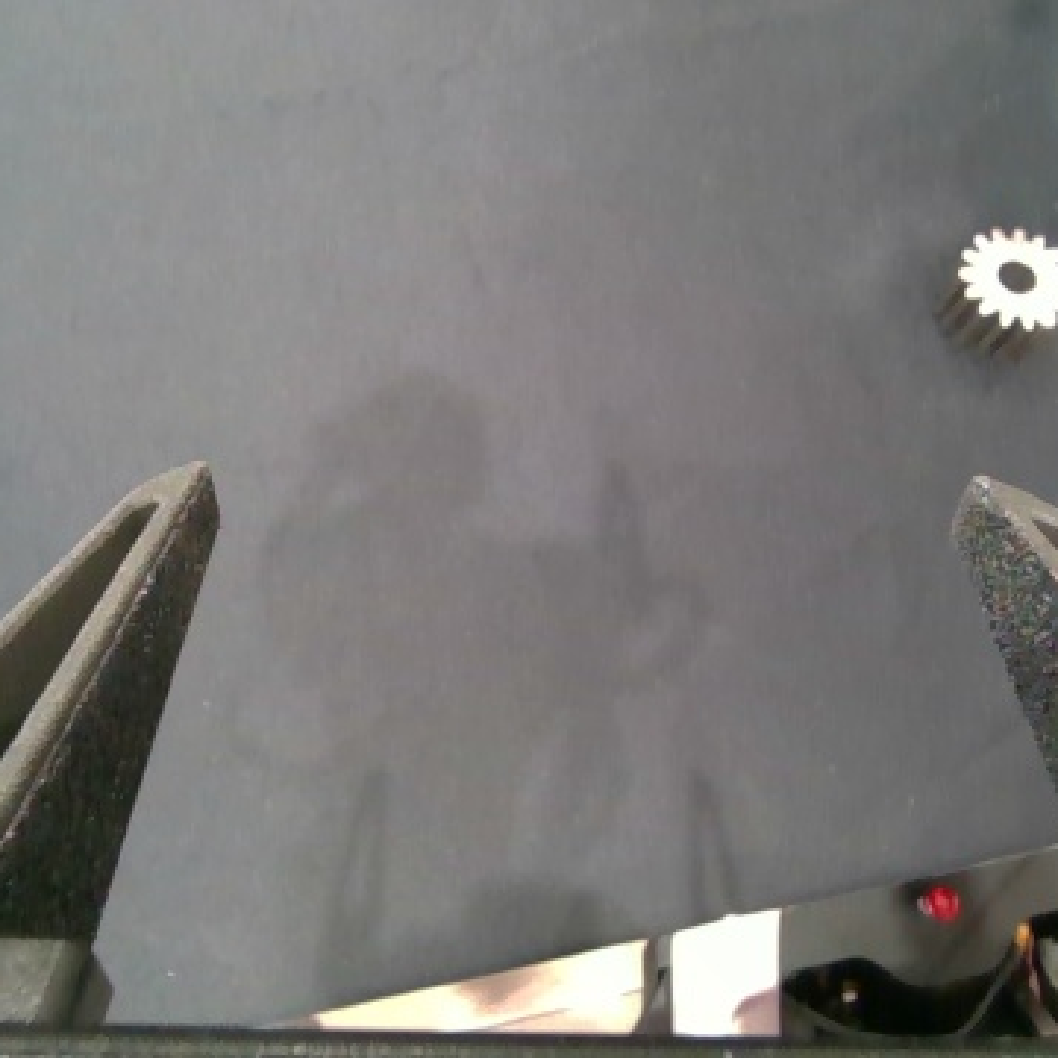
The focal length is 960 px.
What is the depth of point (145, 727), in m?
0.100
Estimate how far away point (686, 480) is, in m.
0.354
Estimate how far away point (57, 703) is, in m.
0.082
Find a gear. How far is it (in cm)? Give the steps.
Position in the image: (1015, 289)
Edge pixels: (988, 350), (1034, 235)
Apparent size = sqrt((1034 - 988)^2 + (350 - 235)^2) = 124 px
Actual size ≈ 4.5 cm
Distance = focal length * actual size / apparent size = 960 * 4.5 / 124 = 34.8 cm
